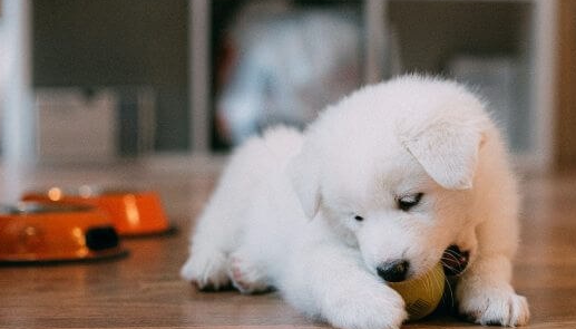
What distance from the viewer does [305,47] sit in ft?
16.7

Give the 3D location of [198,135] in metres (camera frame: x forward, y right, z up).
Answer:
(4.94, -0.44, 0.14)

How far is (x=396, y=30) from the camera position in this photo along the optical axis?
5481mm

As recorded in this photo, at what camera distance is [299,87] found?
201 inches

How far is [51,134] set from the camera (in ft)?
16.0

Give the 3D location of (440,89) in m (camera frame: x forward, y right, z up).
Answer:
(1.55, 0.24, 0.12)

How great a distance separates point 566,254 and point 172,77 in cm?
334

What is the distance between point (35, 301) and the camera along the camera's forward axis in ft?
5.37

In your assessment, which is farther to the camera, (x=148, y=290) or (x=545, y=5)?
(x=545, y=5)

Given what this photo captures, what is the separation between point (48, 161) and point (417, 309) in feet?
12.2

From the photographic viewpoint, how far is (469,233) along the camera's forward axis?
150cm

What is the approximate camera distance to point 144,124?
501 centimetres

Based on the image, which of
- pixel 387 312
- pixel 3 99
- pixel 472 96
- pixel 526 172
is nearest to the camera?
pixel 387 312

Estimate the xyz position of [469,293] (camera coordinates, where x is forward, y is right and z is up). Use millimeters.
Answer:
(1486, 270, -192)

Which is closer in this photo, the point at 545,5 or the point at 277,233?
the point at 277,233

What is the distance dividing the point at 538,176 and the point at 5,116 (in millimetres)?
2920

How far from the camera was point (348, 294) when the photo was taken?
1.37 meters

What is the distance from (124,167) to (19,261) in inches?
113

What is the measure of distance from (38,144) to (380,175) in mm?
3740

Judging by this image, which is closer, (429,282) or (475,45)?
(429,282)

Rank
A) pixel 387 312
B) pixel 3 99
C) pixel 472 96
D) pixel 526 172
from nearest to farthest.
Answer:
pixel 387 312 → pixel 472 96 → pixel 526 172 → pixel 3 99

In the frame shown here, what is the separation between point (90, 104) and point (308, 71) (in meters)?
1.10

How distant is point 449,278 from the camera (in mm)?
1536
